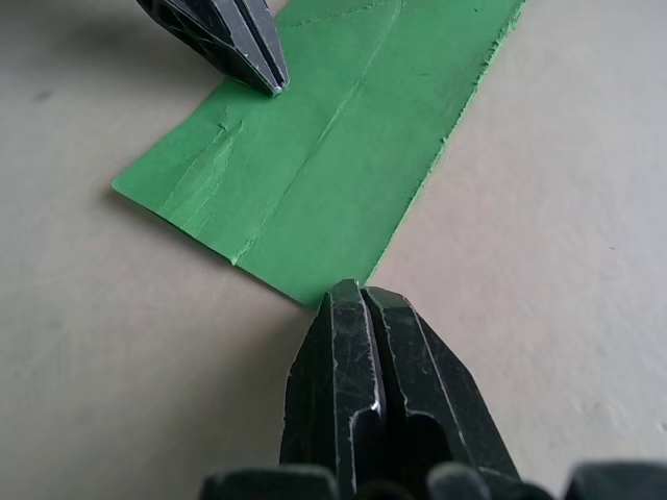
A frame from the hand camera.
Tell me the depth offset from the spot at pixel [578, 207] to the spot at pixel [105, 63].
2.3 cm
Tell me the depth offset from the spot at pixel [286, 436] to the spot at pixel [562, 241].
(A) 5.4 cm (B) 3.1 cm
A
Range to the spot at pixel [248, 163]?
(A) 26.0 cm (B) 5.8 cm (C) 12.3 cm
C
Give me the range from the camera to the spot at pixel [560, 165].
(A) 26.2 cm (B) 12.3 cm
B
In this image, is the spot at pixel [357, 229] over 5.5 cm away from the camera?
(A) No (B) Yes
B
